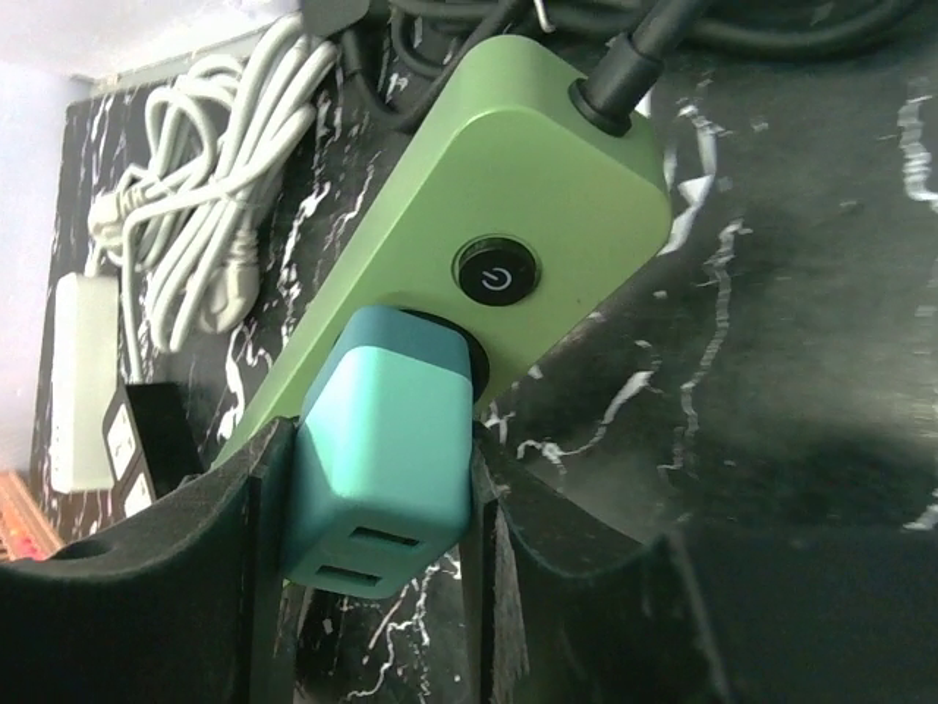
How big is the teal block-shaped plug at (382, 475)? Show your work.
Real size ~ 5.7 cm
Edge pixels: (368, 597), (403, 311)
Apparent size = sqrt((403 - 368)**2 + (597 - 311)**2) = 288 px
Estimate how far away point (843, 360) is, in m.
0.142
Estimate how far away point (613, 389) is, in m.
0.182
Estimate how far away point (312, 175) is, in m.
0.297
